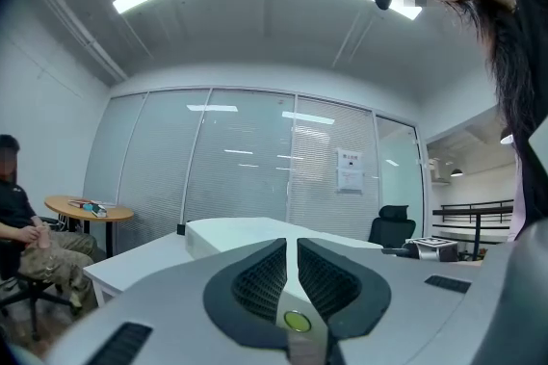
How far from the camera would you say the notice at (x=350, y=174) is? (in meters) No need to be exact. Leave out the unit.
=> 1.53
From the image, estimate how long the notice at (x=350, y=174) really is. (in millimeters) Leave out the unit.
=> 460
